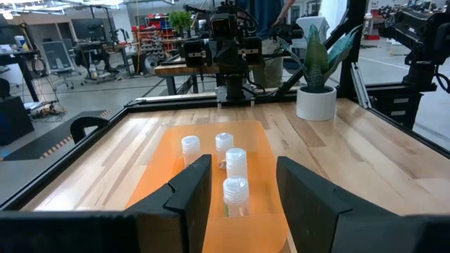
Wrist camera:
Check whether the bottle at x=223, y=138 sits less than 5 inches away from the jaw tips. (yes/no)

No.

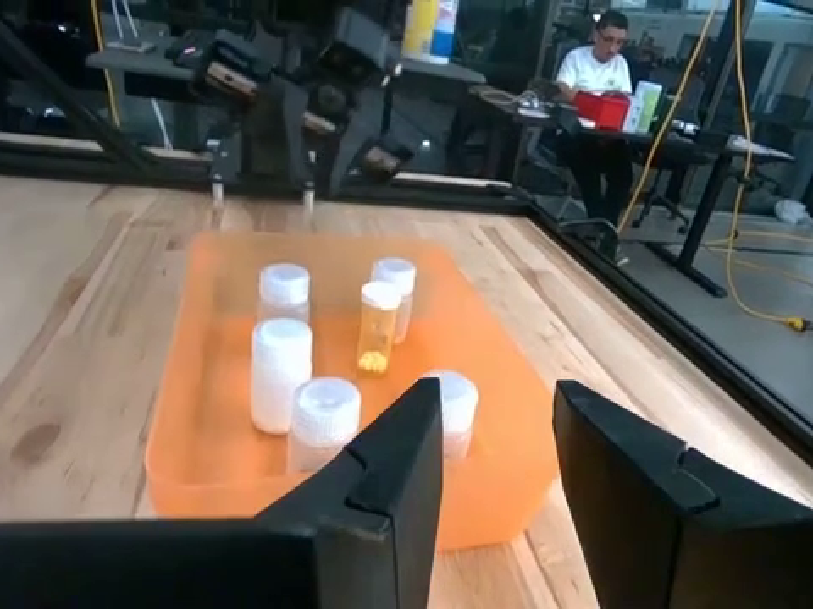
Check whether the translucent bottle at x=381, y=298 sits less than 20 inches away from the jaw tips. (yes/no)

Yes.

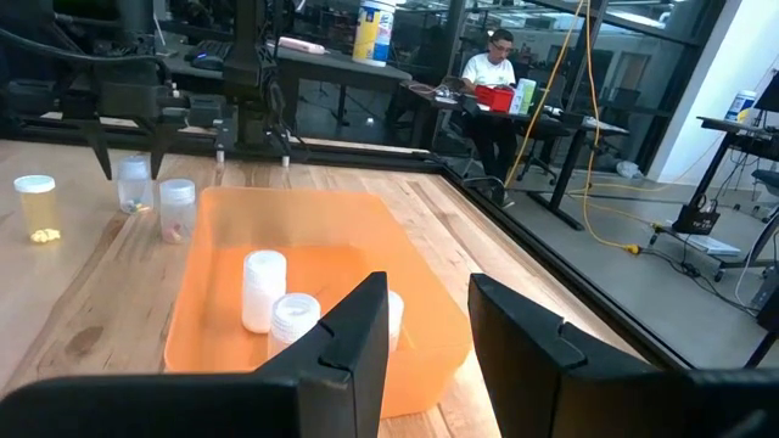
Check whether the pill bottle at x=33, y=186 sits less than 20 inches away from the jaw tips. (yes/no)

Yes.

